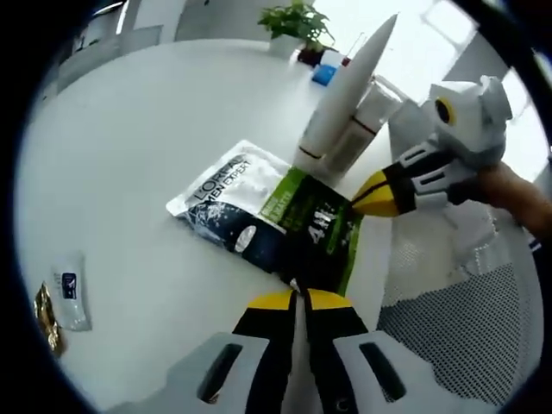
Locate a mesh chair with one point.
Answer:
(456, 318)

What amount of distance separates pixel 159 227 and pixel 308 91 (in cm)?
43.8

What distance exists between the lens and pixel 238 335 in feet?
0.191

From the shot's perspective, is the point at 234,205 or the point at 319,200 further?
the point at 319,200

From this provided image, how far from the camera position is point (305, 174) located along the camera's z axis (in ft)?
0.640

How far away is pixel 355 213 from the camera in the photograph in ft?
0.631

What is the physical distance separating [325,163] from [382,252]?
0.374ft

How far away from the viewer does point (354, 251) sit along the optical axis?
16.6cm

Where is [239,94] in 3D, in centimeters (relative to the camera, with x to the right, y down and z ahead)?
(-9.5, -20.3, 25.8)

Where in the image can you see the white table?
(130,155)

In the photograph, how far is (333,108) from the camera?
12.9cm

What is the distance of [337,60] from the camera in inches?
17.70

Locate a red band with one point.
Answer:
(366,125)

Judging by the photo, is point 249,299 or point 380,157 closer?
point 249,299

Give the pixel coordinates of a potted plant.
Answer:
[297, 21]

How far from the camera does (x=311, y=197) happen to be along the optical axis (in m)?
0.180

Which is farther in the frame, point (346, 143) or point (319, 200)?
point (319, 200)

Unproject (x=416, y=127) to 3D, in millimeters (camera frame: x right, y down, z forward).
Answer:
(1083, -751, 1229)

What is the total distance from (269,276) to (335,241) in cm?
6.9

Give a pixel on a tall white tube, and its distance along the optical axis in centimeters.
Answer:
[345, 95], 11.6 centimeters

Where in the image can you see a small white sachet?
(68, 297)

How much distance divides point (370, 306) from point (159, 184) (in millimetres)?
219

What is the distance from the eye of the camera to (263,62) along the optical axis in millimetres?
458
